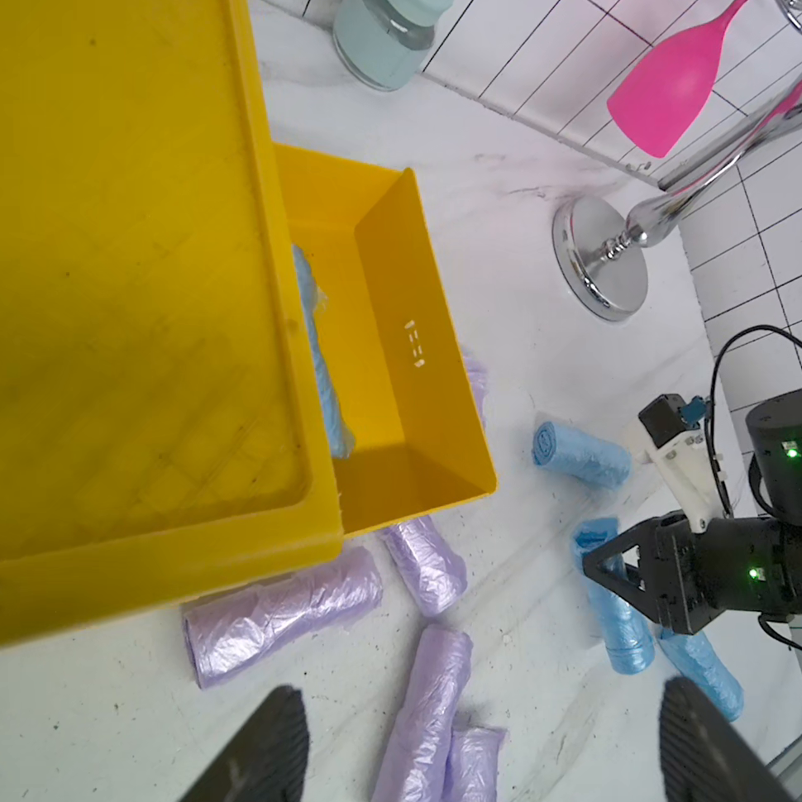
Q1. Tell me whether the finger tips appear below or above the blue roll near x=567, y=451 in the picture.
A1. below

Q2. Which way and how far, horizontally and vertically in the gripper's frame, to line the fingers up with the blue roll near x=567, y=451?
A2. 8.6 cm right, then 18.4 cm down

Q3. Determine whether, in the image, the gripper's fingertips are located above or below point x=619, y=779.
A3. above

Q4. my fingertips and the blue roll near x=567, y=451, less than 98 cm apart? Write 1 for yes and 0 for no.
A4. 1

